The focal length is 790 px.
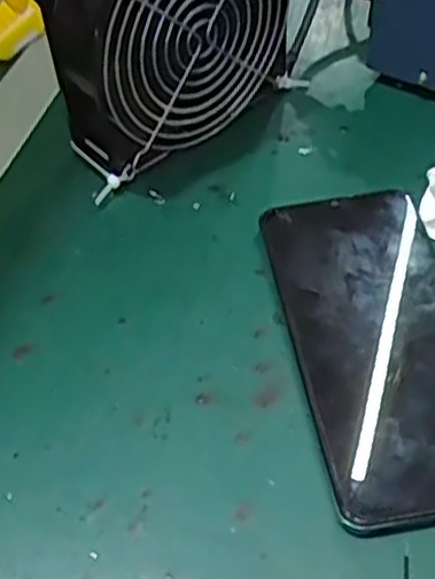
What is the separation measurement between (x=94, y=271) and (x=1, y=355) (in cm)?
5.9

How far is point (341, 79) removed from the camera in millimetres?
456

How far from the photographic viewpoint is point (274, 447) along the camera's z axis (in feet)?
0.99

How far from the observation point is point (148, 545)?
28.1 cm

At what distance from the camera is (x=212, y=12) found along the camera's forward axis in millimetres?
379

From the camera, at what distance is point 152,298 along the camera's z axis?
36.2cm

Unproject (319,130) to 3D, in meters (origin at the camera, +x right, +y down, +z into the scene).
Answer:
(0.055, -0.086, 0.427)

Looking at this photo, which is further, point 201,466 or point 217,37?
point 217,37

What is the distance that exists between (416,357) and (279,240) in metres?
0.08

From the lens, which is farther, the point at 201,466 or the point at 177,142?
the point at 177,142

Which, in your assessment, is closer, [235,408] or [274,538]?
[274,538]

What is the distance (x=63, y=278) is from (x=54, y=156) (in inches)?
3.36

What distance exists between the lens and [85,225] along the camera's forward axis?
390 mm

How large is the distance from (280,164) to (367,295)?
105 mm

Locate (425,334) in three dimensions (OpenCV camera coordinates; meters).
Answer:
(0.085, 0.018, 0.323)

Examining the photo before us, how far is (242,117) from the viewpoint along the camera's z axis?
1.396ft

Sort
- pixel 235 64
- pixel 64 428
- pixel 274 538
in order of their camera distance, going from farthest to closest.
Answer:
pixel 235 64, pixel 64 428, pixel 274 538

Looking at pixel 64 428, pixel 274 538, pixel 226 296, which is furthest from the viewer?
pixel 226 296

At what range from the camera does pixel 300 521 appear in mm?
285

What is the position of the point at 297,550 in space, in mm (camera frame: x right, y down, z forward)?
(29, 93, 279)

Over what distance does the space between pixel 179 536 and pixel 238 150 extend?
0.21m

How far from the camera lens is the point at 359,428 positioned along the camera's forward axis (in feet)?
0.98

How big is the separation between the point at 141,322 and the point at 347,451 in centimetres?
11.0
